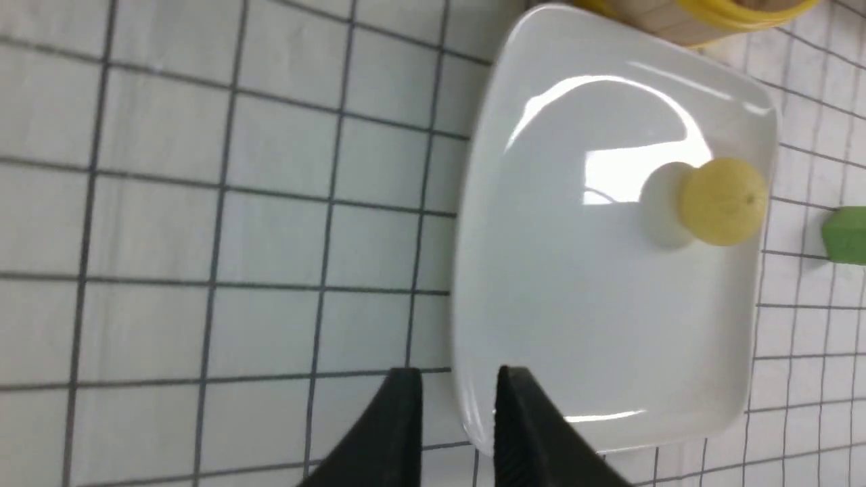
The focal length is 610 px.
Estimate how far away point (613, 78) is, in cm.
35.2
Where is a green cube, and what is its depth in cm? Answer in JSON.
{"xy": [846, 235], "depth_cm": 47.8}
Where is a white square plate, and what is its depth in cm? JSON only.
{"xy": [574, 291], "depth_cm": 35.6}
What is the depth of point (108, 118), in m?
0.240
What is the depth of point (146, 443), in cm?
25.2
